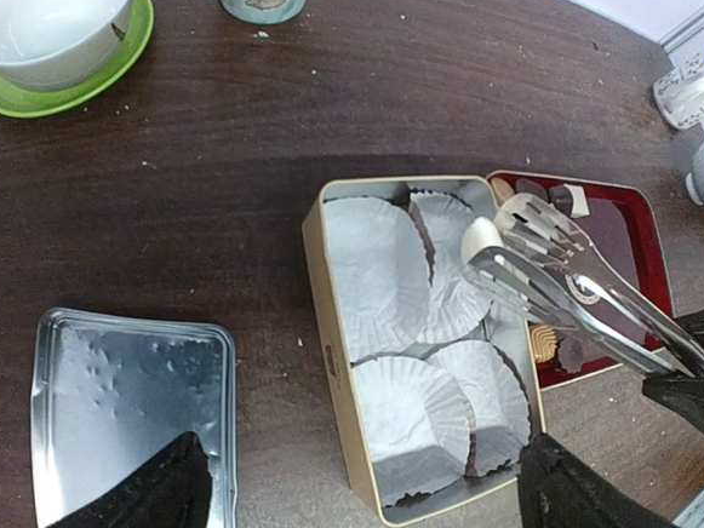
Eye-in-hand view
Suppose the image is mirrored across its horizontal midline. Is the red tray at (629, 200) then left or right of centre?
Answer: right
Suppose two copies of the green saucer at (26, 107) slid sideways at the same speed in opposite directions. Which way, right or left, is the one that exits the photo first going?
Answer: left
